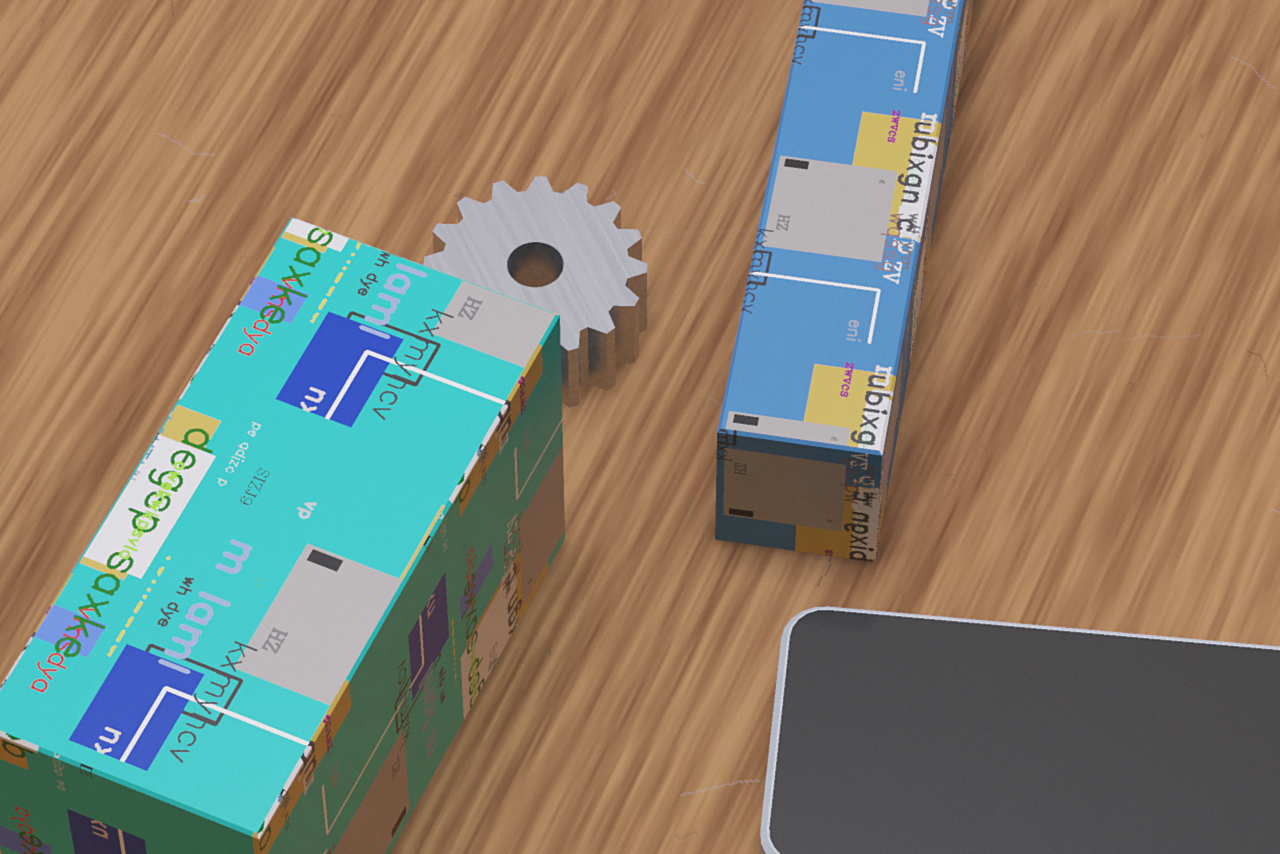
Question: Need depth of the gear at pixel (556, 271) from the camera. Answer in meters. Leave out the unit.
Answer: 1.28

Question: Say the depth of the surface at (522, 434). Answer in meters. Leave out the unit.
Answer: 1.18

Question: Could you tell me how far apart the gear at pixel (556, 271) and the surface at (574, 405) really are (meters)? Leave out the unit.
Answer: 0.03

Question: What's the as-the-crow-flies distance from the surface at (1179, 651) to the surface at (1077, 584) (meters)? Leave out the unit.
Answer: 0.03

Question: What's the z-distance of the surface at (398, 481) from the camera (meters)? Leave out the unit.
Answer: 1.15

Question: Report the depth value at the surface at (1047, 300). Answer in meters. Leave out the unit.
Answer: 1.29

